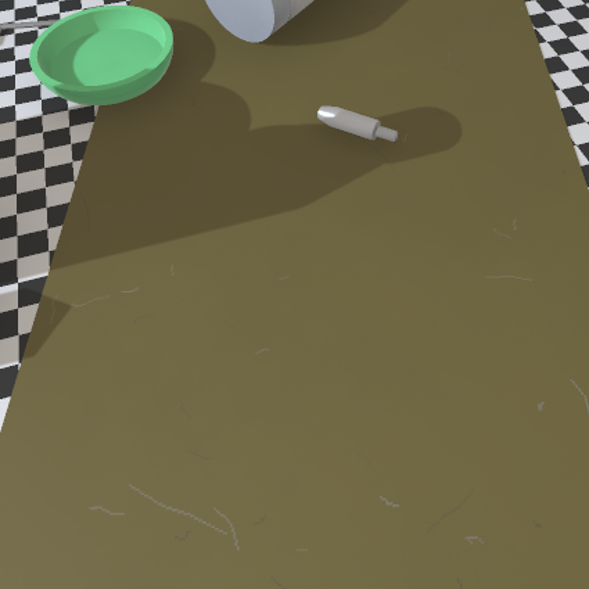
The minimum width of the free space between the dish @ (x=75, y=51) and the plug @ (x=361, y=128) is 90 millimetres.
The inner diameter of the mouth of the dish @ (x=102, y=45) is 69 millimetres.
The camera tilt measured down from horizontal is 57°.
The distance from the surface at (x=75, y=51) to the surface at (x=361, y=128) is 175 millimetres.
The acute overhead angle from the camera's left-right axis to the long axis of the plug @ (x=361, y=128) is 29°.
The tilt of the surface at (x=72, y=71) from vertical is 90°.
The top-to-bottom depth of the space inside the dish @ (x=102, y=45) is 11 millimetres.
